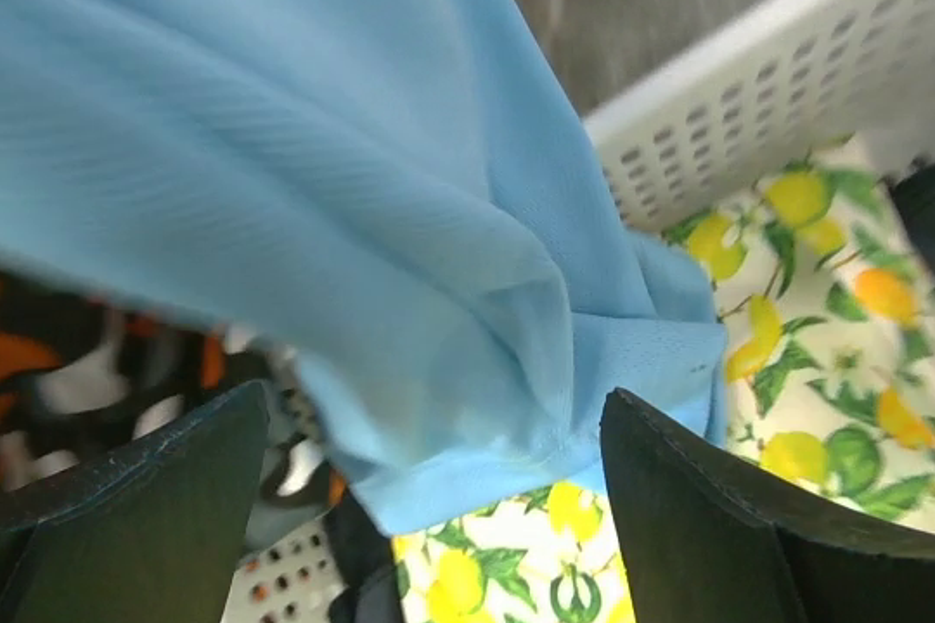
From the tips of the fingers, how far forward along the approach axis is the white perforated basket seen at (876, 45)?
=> 11.6 cm
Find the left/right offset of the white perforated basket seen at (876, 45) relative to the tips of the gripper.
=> 13.4 cm to the right
